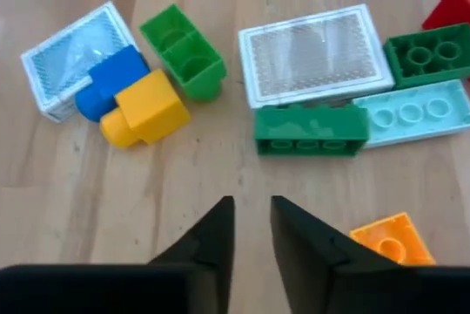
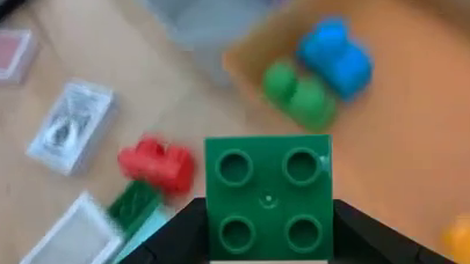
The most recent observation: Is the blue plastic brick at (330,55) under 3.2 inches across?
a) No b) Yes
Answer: b
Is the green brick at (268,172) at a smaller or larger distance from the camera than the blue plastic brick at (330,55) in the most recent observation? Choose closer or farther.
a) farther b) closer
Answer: b
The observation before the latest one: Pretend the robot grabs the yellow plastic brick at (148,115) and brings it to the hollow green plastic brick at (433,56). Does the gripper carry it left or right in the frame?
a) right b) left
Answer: a
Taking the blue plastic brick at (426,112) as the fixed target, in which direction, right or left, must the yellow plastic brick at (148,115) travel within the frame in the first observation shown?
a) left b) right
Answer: b
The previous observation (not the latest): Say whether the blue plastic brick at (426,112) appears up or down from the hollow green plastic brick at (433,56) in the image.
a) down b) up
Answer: a
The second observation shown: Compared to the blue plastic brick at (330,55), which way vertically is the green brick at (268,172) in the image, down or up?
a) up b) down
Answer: b
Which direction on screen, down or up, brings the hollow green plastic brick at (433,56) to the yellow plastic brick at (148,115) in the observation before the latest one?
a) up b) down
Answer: b
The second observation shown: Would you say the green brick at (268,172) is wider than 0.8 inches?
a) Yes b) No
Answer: a
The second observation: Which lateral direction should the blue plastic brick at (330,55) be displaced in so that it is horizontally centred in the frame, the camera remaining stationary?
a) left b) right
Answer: a
